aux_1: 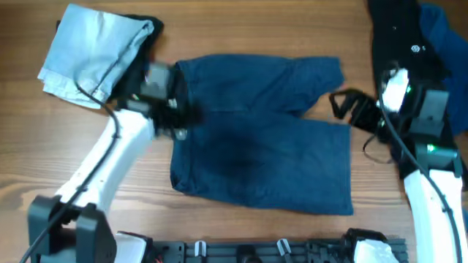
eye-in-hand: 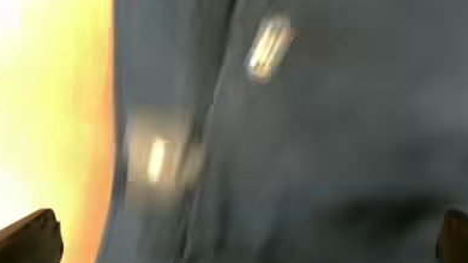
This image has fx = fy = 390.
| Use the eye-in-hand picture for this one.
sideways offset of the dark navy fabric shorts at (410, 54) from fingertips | Right by 9.4 centimetres |
